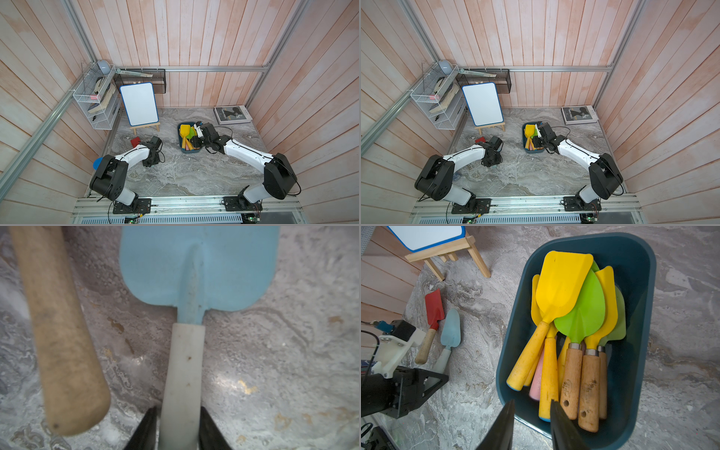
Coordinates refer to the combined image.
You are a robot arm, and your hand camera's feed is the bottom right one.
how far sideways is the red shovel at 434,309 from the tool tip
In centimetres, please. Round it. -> I'd say 28 cm left.
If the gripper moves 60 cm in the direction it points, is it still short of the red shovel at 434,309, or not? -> no
